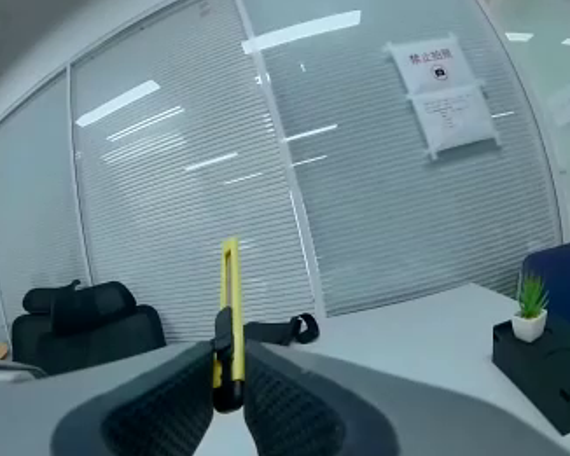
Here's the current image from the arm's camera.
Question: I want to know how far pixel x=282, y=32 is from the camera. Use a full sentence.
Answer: The image puts pixel x=282, y=32 at a depth of 38.2 inches.

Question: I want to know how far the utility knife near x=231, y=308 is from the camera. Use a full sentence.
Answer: The image puts the utility knife near x=231, y=308 at a depth of 4.9 inches.

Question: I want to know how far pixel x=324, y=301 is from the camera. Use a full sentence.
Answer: The image puts pixel x=324, y=301 at a depth of 38.6 inches.

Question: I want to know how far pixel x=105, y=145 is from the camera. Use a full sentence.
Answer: The image puts pixel x=105, y=145 at a depth of 41.7 inches.

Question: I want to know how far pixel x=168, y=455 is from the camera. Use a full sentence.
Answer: The image puts pixel x=168, y=455 at a depth of 2.5 inches.

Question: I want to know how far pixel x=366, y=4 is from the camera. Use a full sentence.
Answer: The image puts pixel x=366, y=4 at a depth of 36.4 inches.

